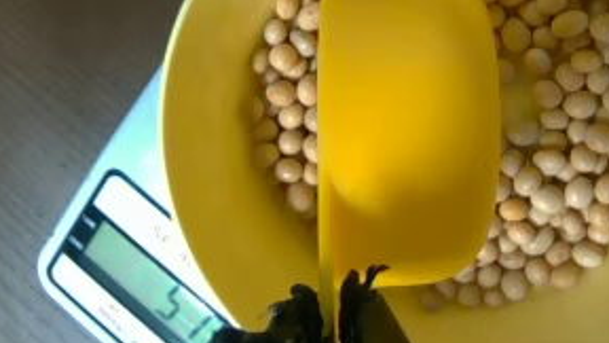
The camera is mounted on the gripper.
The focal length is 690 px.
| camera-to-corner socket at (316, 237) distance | not in this picture |
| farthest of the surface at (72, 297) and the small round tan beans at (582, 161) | the surface at (72, 297) |
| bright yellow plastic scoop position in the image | (400, 119) |
